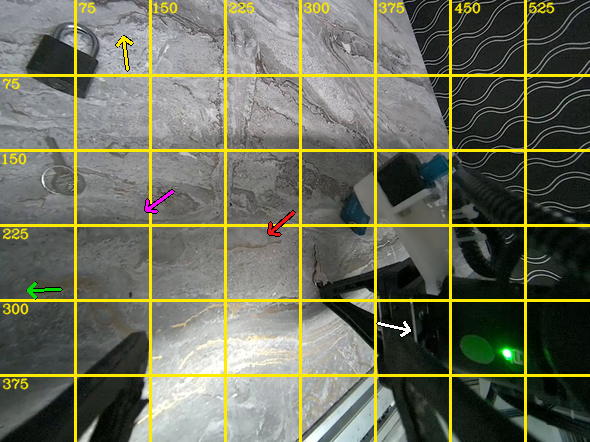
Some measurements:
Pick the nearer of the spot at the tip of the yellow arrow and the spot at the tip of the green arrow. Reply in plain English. The spot at the tip of the green arrow, by the look of it.
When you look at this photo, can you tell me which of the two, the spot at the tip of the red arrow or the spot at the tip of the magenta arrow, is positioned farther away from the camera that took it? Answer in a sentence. The spot at the tip of the red arrow is deeper.
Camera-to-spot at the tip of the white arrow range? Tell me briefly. I'd estimate 16.6 centimeters.
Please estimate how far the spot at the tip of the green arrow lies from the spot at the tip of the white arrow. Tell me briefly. Just about 22.7 centimeters.
